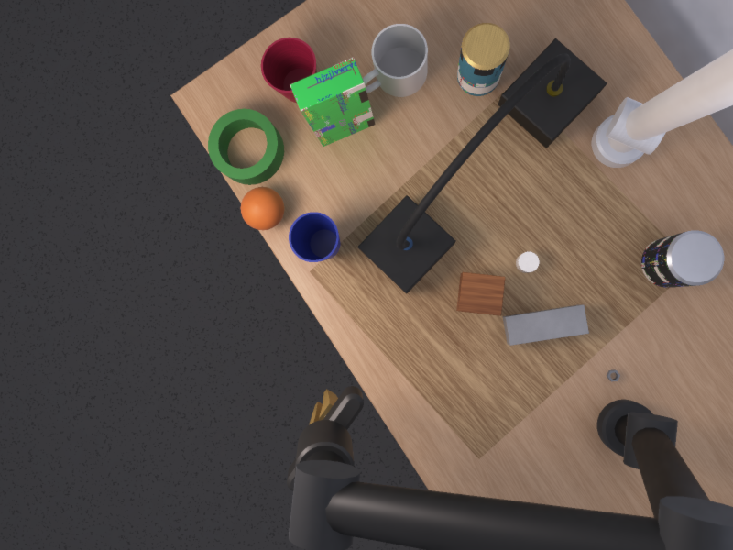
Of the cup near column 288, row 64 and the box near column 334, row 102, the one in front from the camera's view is the box.
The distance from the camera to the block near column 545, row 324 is nine hundred forty-three millimetres.
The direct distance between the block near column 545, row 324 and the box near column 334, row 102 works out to four hundred thirty-nine millimetres.
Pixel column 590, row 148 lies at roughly nine hundred eighty-two millimetres from the camera.
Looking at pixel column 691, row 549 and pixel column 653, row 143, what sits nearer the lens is pixel column 691, row 549.
